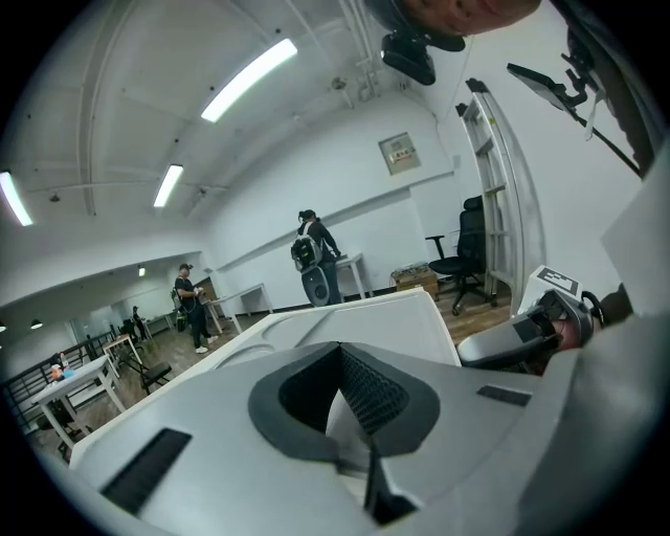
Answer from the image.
[request] Along the viewing direction, how far away is the spot at column 248, row 129? Measure in m.
[reply] 2.02
[request] For the log: distance between the spot at column 377, row 273 and the spot at column 331, row 185? Measure in m.
[reply] 1.64
[request] How far from the camera would you say the spot at column 281, row 227 is? Measure in m.
[reply] 2.87
[request] What distance separates the spot at column 281, row 227 from the spot at column 340, row 185? Measure in m.
[reply] 1.36
[request] From the viewpoint of this shot, is the spot at column 399, row 241 under 4.4 metres away? Reply YES or NO.
[reply] YES
[request] Find the depth of the spot at column 340, row 185. Measure in m.
[reply] 2.37
